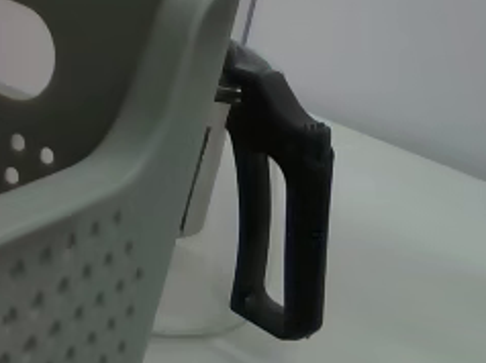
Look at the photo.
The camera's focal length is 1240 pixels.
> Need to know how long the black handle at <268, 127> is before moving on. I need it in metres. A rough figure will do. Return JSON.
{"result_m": 0.11}
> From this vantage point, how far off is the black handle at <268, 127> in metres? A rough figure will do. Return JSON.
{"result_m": 0.49}
